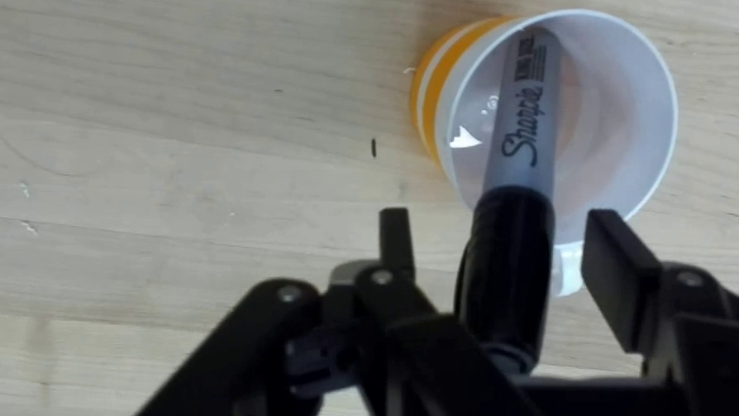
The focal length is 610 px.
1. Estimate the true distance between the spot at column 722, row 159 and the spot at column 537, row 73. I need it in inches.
5.5 inches
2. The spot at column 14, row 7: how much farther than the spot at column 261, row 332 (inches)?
4.8 inches
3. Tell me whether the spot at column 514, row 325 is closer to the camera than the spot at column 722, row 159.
yes
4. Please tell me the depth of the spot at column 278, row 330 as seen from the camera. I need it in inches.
4.2 inches
